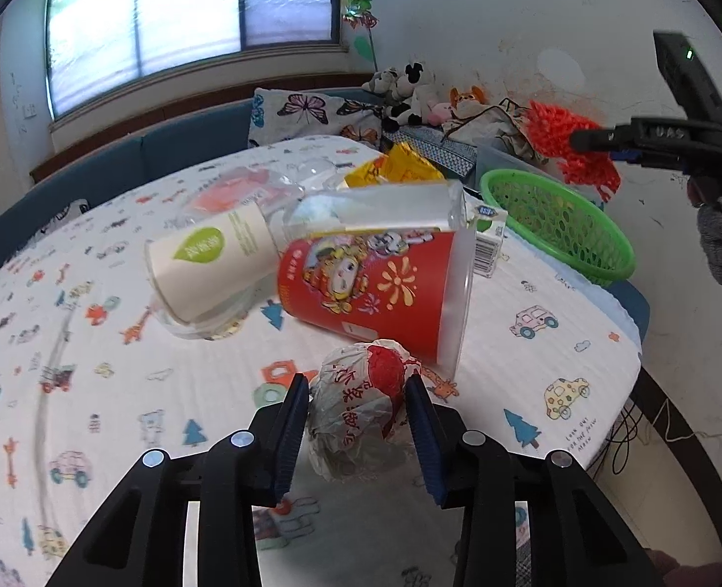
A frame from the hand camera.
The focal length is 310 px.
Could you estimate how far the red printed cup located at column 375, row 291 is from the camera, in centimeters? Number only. 15
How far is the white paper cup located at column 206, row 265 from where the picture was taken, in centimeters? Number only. 17
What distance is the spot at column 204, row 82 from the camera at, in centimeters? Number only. 134
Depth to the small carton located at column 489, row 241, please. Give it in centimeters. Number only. 23
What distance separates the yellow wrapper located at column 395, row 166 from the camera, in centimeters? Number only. 27
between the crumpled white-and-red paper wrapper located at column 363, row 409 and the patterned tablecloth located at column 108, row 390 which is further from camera patterned tablecloth
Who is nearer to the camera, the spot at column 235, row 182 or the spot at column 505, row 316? spot at column 505, row 316
